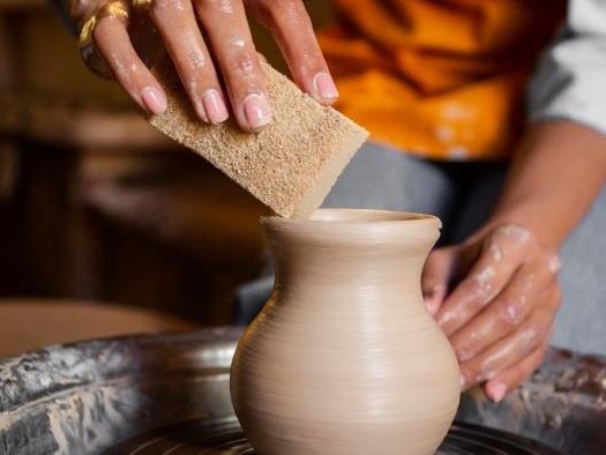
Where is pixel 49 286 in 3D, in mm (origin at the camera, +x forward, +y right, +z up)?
(2858, -661, -155)

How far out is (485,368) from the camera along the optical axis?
2.80ft

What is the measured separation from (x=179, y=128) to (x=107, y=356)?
0.75 feet

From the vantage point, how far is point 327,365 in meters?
0.69

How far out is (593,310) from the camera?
1136 millimetres

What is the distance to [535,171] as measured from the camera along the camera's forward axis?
1081 mm

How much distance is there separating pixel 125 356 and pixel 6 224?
243 cm

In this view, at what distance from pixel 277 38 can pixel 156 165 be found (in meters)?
1.95

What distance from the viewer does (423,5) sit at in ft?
4.46

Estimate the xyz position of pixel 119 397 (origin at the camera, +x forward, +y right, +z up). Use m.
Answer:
(0.87, -0.15, -0.14)

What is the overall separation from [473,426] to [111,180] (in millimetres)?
1890

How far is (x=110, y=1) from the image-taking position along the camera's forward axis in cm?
86

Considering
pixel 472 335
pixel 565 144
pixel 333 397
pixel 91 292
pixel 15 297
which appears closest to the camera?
pixel 333 397

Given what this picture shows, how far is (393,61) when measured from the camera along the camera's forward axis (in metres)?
1.39

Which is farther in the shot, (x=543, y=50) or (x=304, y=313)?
(x=543, y=50)

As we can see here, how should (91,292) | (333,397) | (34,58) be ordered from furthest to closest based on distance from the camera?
(34,58) > (91,292) > (333,397)

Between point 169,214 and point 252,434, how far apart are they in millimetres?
1613

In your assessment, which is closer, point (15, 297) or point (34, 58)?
point (15, 297)

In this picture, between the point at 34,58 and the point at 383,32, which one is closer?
the point at 383,32

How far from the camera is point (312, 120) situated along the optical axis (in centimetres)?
71

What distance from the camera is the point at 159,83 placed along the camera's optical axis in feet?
2.51

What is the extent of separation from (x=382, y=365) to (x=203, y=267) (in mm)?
1552

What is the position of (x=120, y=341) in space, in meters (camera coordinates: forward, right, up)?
(0.91, -0.15, -0.09)
